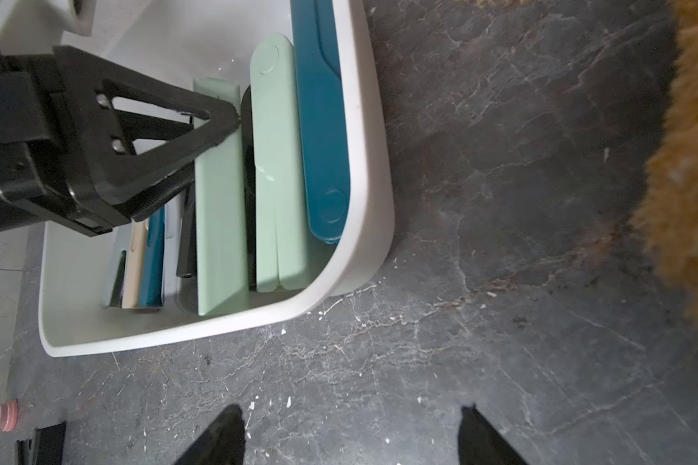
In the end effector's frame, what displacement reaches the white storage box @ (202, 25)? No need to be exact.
left: 0.13 m, then up: 0.13 m, then forward: 0.24 m
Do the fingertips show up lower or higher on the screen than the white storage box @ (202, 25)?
lower
